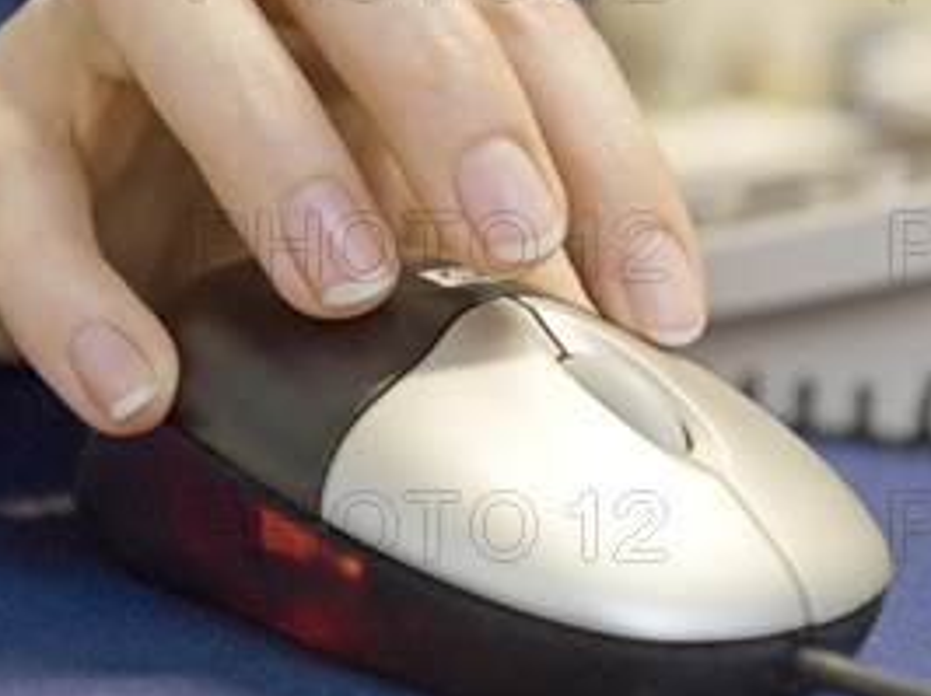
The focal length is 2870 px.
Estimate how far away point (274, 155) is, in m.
0.386
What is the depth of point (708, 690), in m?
0.338
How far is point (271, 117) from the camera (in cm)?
38.9
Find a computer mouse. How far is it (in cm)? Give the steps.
Position in the image: (491, 501)
Opposite edges: (92, 438), (883, 592)
Apparent size = sqrt((883 - 92)^2 + (592 - 438)^2) = 806 px
True size ≈ 10.0 cm
Distance from the camera = focal length * true size / apparent size = 2870 * 10.0 / 806 = 35.6 cm
